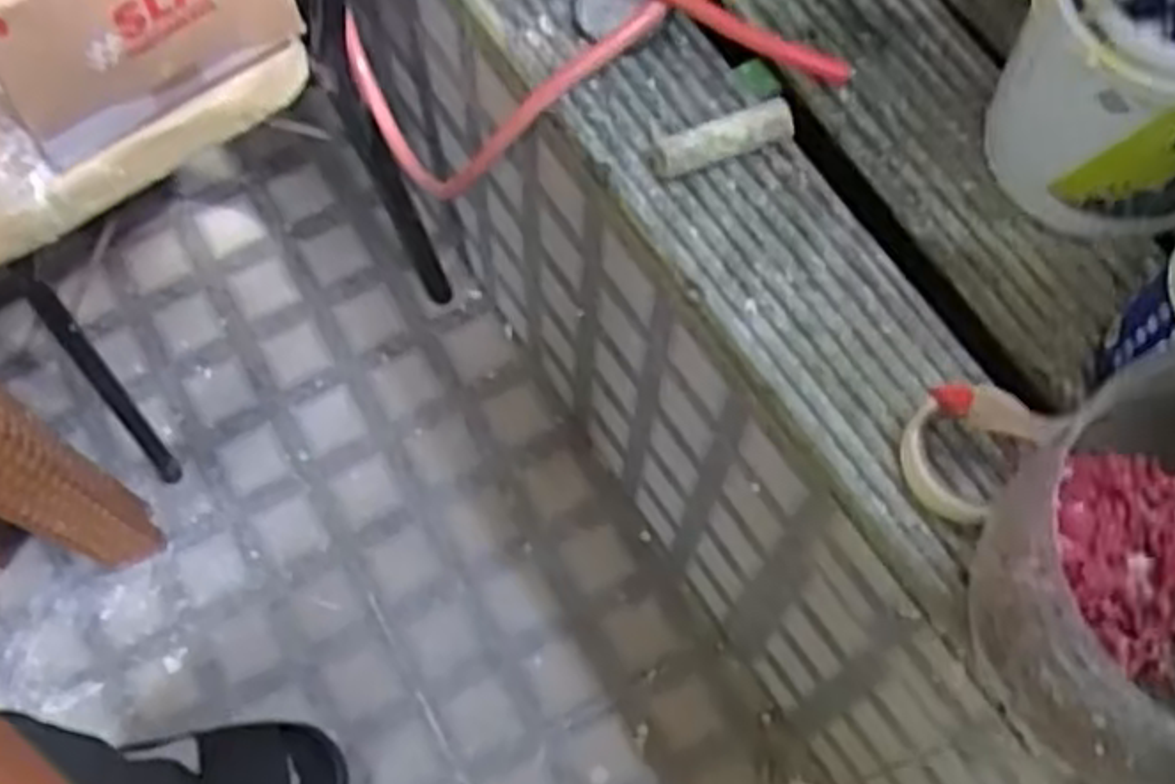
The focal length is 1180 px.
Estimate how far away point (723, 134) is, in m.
0.884
